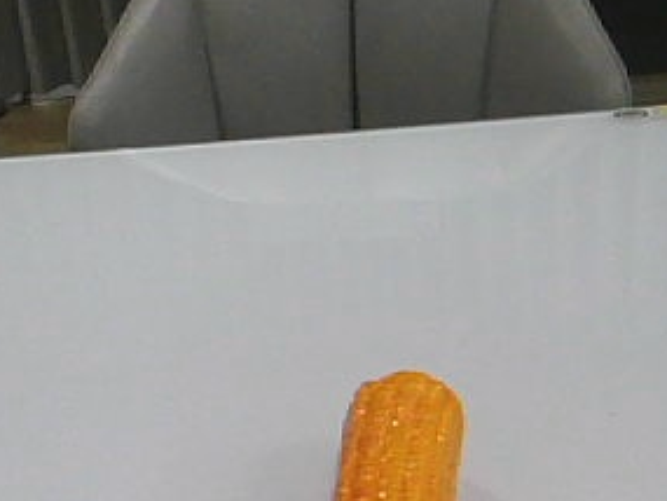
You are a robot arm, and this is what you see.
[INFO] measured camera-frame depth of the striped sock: Not visible
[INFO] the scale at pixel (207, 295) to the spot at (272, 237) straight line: Scale not found
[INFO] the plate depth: No plate visible
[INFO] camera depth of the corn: 15.5 in
